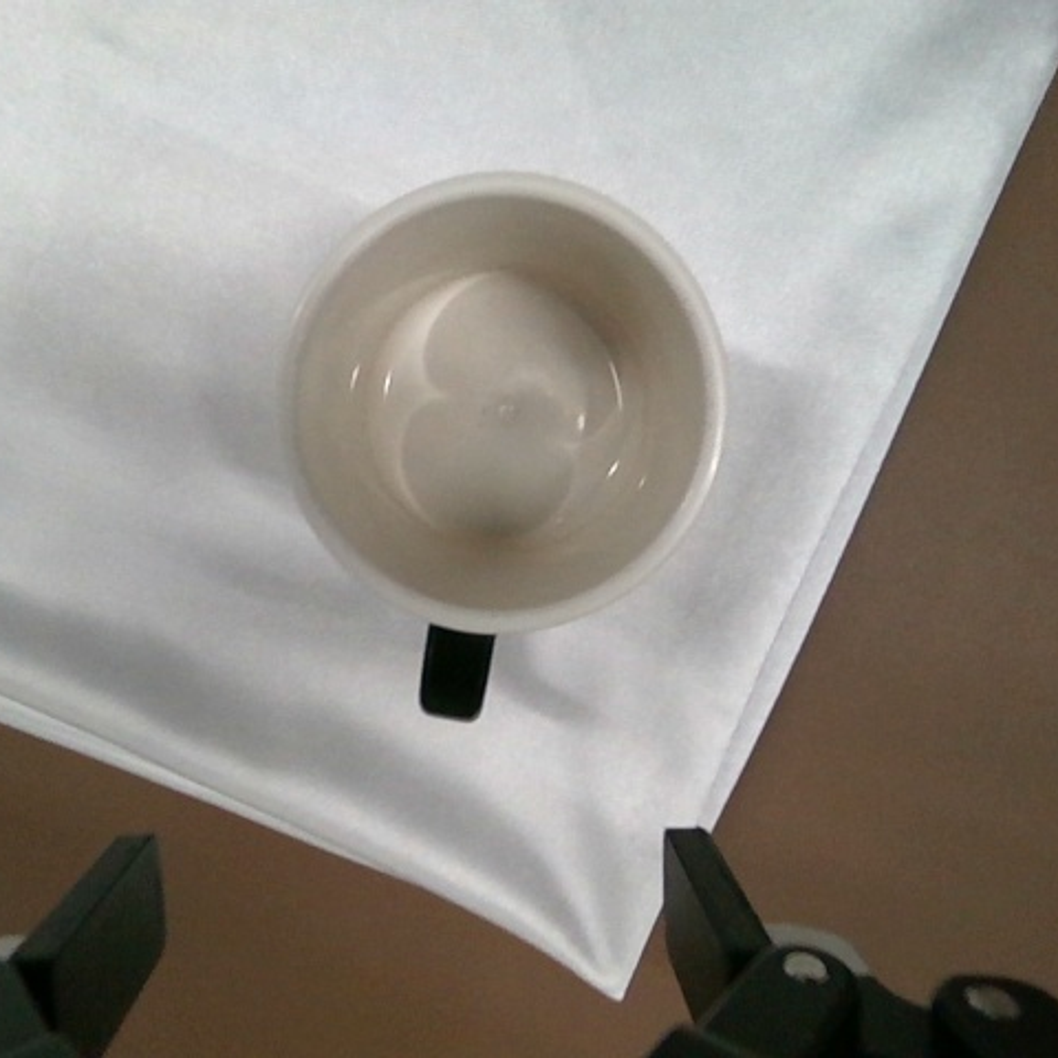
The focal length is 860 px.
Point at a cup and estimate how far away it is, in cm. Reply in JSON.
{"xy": [505, 373], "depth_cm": 25.7}
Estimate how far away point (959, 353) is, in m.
0.254
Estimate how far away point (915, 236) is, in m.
0.244
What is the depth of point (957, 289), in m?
0.252
